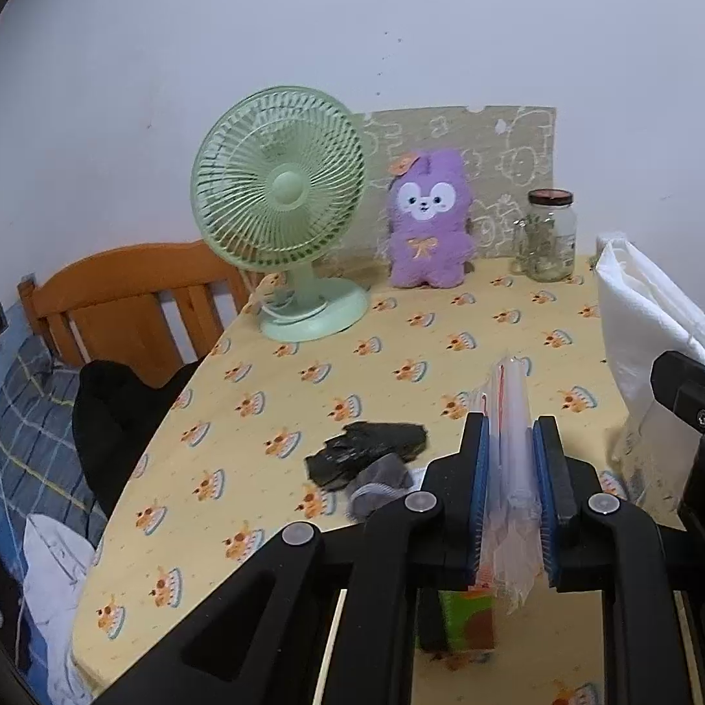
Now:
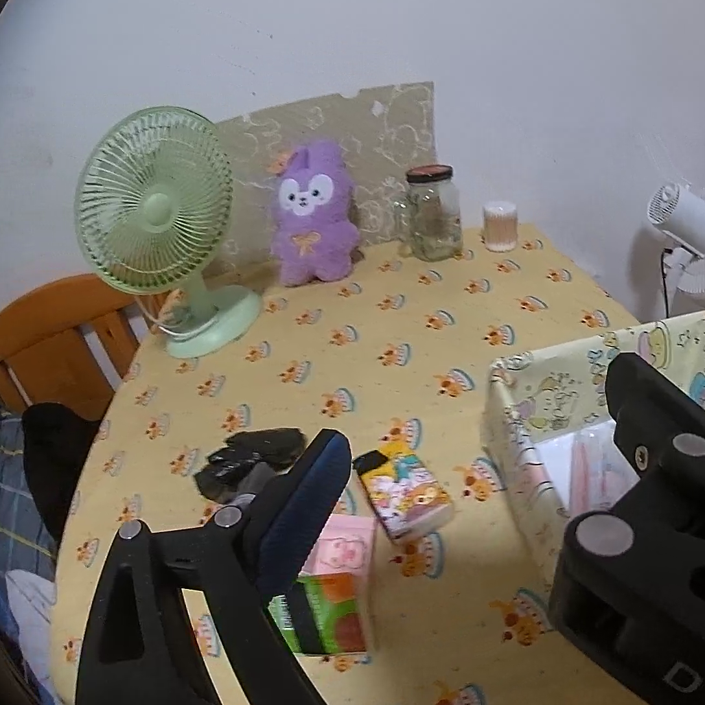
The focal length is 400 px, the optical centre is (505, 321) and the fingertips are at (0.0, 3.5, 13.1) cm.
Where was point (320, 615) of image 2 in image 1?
[450, 611]
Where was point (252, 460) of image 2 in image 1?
[378, 450]
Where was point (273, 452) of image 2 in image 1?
[399, 445]
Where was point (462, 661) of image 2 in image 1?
[583, 660]
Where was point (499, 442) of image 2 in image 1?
[637, 455]
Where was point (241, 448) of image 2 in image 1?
[366, 436]
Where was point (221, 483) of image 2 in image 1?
[337, 470]
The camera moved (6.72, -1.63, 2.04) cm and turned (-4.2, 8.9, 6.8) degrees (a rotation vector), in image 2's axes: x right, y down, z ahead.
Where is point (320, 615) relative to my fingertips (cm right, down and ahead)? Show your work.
Same point in image 1: (450, 611)
Lens distortion: too large to triangulate
Estimated depth ≈ 16.6 cm
Right of the camera ≈ -10.7 cm
Down from the camera ≈ 17.1 cm
Offset = (right, down, depth) - fingertips = (-10.7, 17.1, 16.6) - (0.0, 3.5, 13.1) = (-10.7, 13.6, 3.5) cm
Is that point where the fingertips would close? no
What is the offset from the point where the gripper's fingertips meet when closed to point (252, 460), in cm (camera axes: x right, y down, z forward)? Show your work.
Same point in image 1: (378, 450)
Lens distortion: too large to triangulate
Estimated depth ≈ 25.0 cm
Right of the camera ≈ -19.6 cm
Down from the camera ≈ 10.7 cm
Offset = (right, down, depth) - fingertips = (-19.6, 10.7, 25.0) - (0.0, 3.5, 13.1) = (-19.6, 7.2, 11.9) cm
Is that point where the fingertips would close? no
